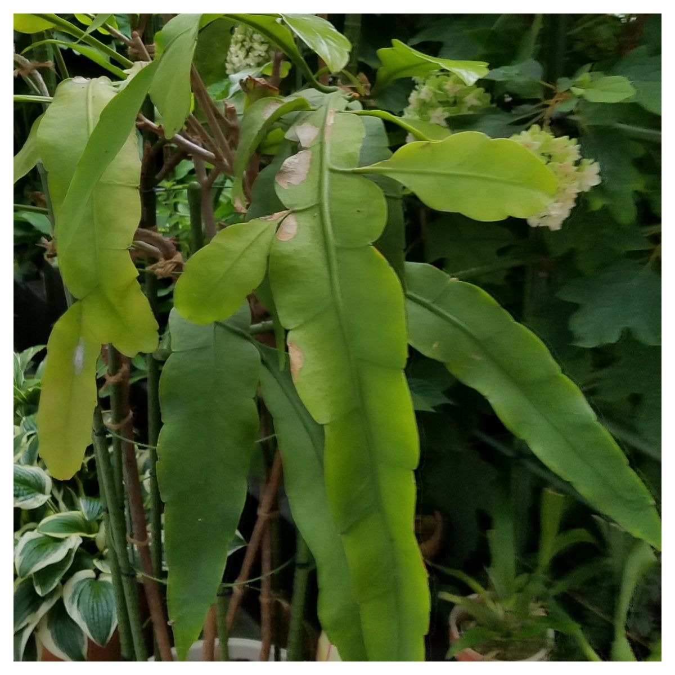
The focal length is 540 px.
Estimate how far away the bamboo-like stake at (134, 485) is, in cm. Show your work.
Edge pixels: (114, 348), (160, 660)
Physical size ≈ 35.6 cm
Apparent size = √((160 - 114)² + (660 - 348)²) = 315 px
Depth = focal length × physical size / apparent size = 540 × 35.6 / 315 = 61.0 cm
